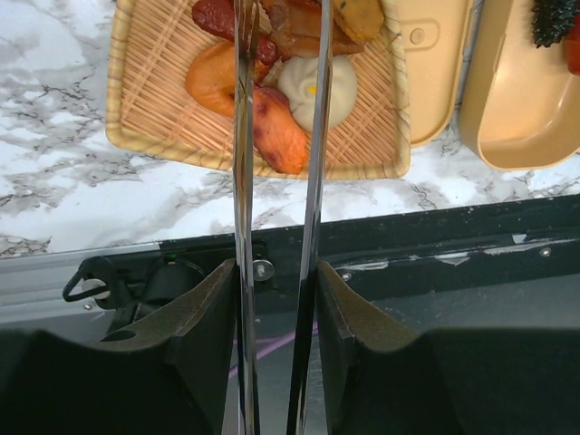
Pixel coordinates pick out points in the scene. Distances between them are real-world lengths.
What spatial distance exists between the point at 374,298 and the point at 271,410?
27.2 cm

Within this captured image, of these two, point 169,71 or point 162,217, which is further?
point 162,217

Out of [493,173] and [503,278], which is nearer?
[493,173]

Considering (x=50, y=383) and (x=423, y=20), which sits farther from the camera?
(x=423, y=20)

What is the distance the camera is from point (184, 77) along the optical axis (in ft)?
0.88

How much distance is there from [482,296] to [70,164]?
49.1cm

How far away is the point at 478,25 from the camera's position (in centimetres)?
27.4

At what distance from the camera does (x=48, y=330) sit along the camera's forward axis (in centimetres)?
42.8

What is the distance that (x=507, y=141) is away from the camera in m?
0.33

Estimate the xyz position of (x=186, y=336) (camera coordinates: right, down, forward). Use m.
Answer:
(-0.022, 0.024, 0.073)

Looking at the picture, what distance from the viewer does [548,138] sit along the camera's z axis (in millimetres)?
320

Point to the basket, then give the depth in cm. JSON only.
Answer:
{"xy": [145, 118], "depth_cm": 26.7}

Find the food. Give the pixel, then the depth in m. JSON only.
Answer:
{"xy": [272, 127], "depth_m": 0.261}

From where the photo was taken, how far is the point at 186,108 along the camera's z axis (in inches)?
10.90

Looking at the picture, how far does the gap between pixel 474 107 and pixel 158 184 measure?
11.15 inches

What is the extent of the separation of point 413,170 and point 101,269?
1.105 ft

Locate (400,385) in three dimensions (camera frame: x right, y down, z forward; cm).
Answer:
(1.4, 2.1, 4.5)

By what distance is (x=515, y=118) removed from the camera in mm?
319

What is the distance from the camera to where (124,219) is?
13.79 inches

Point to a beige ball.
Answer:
(313, 86)
